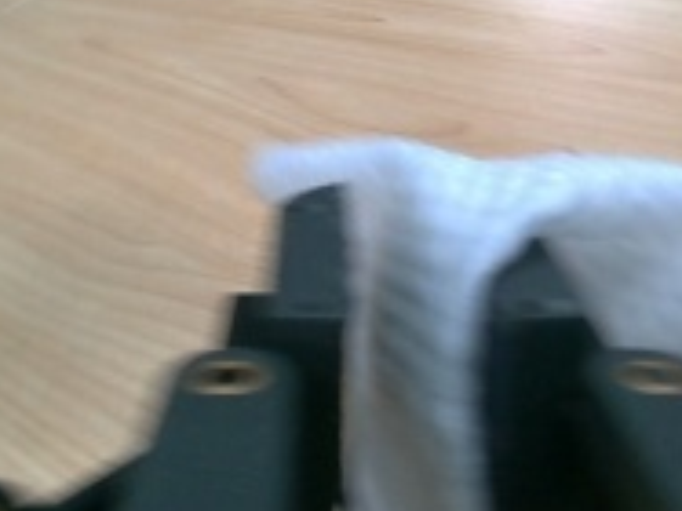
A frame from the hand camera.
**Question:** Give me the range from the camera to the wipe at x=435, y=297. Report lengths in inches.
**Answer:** 3 inches

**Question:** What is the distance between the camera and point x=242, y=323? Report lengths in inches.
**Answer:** 3 inches

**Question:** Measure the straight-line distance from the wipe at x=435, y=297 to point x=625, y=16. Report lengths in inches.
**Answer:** 10 inches

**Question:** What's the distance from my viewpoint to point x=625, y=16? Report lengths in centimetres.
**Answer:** 31 centimetres

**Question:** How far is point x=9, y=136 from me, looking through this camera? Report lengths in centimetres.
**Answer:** 34 centimetres

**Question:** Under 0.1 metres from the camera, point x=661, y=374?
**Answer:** Yes

